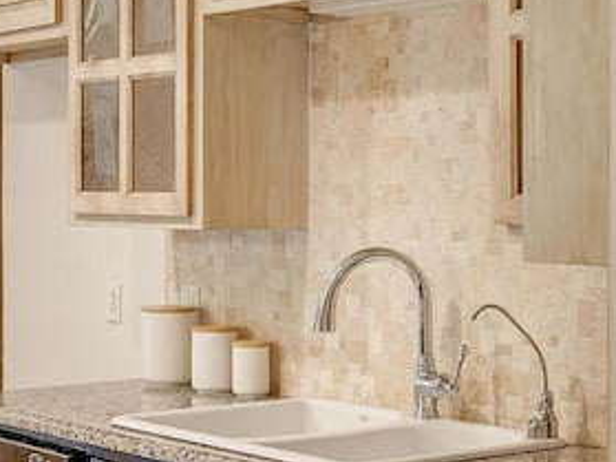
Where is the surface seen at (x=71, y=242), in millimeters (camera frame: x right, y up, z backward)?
(-683, -32, -4321)

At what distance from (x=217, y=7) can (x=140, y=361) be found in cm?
117

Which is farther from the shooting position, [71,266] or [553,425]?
[71,266]

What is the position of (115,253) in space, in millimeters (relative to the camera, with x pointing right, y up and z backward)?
(-539, -62, -4188)

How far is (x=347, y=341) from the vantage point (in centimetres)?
349

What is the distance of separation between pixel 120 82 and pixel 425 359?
1055 millimetres

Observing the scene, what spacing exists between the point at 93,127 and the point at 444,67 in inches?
38.7

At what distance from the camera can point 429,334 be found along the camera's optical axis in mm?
3253

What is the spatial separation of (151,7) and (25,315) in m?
1.33

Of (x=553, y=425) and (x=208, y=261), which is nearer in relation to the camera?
(x=553, y=425)

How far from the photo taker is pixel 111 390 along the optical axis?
376 centimetres

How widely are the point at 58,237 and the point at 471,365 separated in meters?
1.61

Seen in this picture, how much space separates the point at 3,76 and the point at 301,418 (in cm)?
164

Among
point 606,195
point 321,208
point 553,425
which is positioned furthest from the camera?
point 321,208

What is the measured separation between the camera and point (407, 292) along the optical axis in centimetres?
335

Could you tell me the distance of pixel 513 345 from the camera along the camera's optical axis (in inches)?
122

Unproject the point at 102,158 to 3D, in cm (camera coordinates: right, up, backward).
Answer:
(-51, 18, -371)

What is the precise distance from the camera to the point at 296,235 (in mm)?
3675

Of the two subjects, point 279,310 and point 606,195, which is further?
point 279,310

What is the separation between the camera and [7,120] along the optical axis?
4518mm

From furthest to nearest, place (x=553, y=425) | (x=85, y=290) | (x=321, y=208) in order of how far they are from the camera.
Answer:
(x=85, y=290)
(x=321, y=208)
(x=553, y=425)

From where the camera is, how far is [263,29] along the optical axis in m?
3.52

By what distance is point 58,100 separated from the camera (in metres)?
4.38
